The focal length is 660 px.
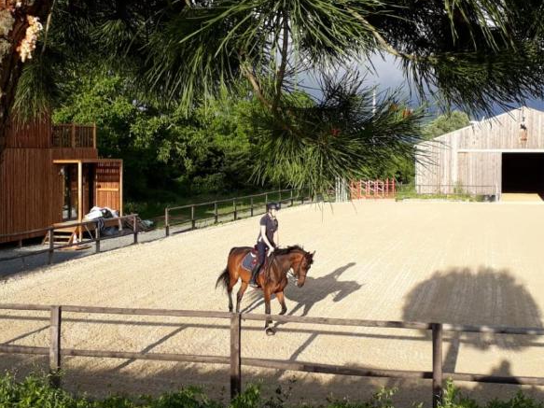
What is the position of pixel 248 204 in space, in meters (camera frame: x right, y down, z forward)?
(-1.18, 0.00, 33.53)

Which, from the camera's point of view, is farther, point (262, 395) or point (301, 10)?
point (262, 395)

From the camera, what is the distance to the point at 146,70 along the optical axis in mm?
3708

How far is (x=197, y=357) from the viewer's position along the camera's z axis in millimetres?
5104

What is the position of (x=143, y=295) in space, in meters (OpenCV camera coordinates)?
(-2.01, 1.43, 10.38)

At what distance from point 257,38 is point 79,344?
231 inches

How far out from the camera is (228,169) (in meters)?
2.90

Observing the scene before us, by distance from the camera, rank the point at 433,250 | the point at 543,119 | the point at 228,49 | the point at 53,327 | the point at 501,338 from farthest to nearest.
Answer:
the point at 543,119 → the point at 433,250 → the point at 501,338 → the point at 53,327 → the point at 228,49

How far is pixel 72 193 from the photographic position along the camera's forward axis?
23798 millimetres

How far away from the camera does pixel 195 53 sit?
236 cm

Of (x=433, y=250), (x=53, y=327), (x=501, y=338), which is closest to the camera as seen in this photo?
(x=53, y=327)

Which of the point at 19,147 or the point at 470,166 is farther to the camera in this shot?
the point at 470,166

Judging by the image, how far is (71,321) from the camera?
27.6 ft

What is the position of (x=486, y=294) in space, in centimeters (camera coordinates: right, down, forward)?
(342, 144, 1050)

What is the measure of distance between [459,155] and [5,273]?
96.7 ft

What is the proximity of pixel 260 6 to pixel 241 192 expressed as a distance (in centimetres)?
3395

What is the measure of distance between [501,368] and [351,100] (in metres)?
4.54

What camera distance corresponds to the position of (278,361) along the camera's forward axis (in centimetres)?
505

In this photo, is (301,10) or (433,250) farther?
(433,250)

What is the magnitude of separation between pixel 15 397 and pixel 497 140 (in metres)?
35.4

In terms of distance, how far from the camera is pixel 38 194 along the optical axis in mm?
17482

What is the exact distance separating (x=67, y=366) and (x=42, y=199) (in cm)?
1211

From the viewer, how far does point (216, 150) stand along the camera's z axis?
109ft
